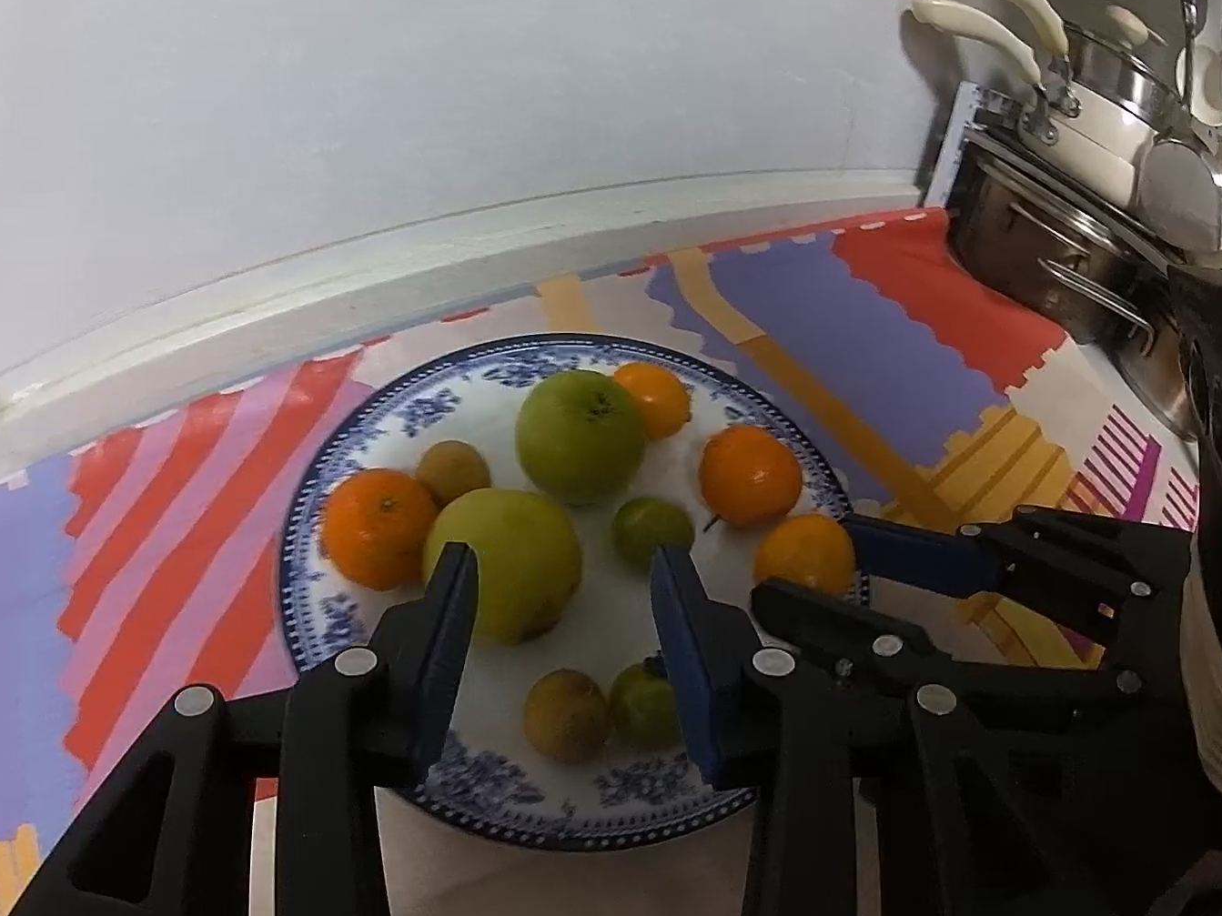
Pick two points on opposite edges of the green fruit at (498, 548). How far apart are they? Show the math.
Real size: about 4.6 cm
Opposite edges: (456, 500), (559, 618)
Size in pixels = sqrt((559 - 456)^2 + (618 - 500)^2) = 157 px
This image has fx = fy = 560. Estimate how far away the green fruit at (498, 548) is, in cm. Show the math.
Depth = focal length * real size / size in pixels = 560 * 4.6 / 157 = 16.4 cm
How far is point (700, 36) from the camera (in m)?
0.252
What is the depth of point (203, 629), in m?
0.167
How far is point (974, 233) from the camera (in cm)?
38.4
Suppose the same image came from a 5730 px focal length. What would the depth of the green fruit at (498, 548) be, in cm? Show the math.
Depth = focal length * real size / size in pixels = 5730 * 4.6 / 157 = 167.9 cm
